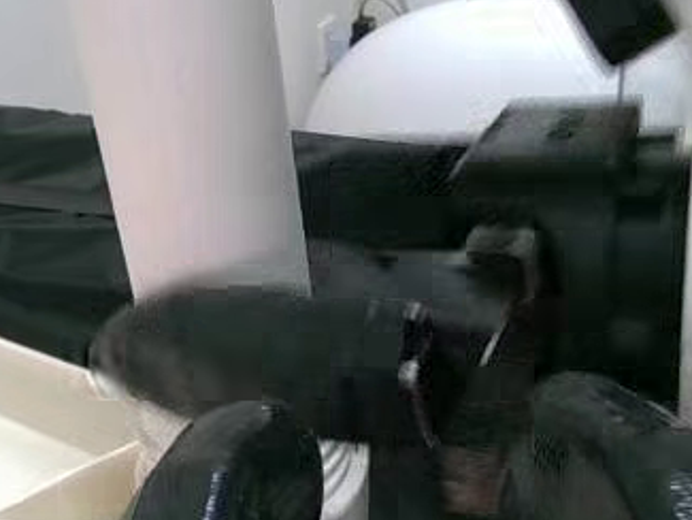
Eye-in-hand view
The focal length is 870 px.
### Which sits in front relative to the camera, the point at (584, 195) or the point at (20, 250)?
point at (584, 195)

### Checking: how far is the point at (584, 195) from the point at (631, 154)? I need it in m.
0.010

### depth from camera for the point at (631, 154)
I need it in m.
0.133

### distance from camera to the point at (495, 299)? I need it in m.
0.122

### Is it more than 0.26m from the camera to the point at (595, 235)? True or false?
false

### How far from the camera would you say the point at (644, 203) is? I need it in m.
0.129

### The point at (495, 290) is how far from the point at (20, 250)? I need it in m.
0.310

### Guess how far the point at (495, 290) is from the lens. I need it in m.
0.124

